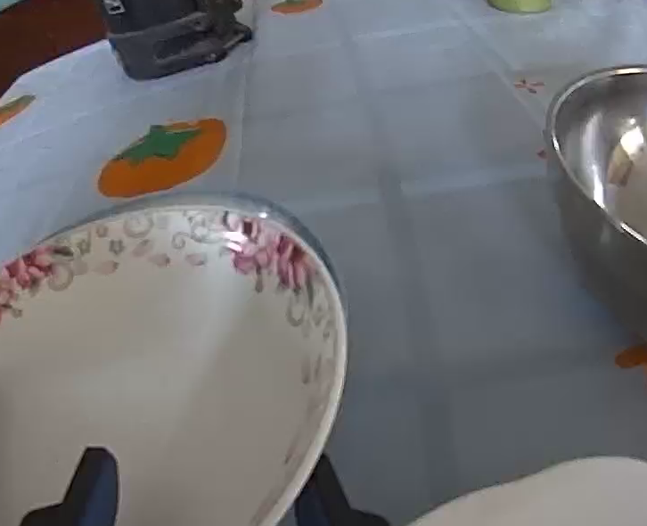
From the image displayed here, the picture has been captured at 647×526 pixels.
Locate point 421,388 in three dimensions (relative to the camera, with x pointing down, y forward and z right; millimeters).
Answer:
(41, 178, 34)

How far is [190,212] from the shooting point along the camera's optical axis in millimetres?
199

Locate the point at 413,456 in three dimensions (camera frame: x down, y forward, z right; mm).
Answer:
(58, 160, 30)

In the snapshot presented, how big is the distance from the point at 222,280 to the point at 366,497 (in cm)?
8.6

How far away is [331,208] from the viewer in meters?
0.26

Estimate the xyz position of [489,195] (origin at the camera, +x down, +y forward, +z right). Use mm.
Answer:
(-32, 243, 77)

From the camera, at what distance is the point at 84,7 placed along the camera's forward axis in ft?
6.24

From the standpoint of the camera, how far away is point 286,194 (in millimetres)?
273

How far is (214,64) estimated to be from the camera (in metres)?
0.44

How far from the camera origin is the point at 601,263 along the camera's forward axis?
0.15 m

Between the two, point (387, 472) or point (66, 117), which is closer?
point (387, 472)

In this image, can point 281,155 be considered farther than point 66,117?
No

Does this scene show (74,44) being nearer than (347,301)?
No

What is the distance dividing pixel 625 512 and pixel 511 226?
137 mm

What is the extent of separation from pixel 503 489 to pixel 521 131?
21.0cm

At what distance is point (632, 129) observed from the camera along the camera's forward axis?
0.18 meters

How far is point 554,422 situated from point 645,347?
0.05 metres

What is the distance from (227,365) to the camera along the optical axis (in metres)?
0.16

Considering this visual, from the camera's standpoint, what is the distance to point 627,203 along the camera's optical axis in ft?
0.58

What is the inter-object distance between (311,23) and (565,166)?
1.217 ft

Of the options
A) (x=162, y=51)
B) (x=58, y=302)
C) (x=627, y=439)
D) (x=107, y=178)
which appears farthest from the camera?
(x=162, y=51)

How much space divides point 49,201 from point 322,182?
19.0 cm

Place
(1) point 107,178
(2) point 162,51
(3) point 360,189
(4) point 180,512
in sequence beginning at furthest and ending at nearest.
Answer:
(2) point 162,51 > (1) point 107,178 > (3) point 360,189 > (4) point 180,512
